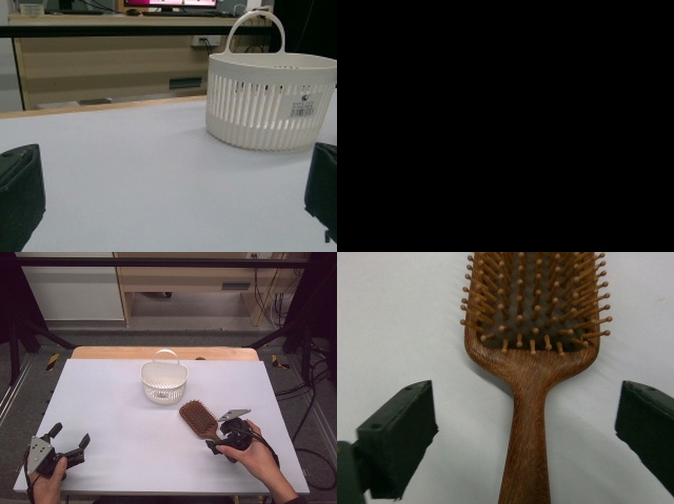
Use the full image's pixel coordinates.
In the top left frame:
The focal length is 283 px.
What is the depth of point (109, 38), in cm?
142.9
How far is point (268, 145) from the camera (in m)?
0.337
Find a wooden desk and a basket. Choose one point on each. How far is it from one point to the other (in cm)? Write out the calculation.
Wooden desk: pixel (114, 53), depth ≈ 147.6 cm
Basket: pixel (269, 101), depth ≈ 31.2 cm
Offset across the image ≈ 49.3 cm
Depth offset = 147.6 − 31.2 = 116.4 cm
Straight-line distance = √(offset across the image² + depth offset²) = √(49.3² + 116.4²) = 126.4 cm
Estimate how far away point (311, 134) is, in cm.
34.5
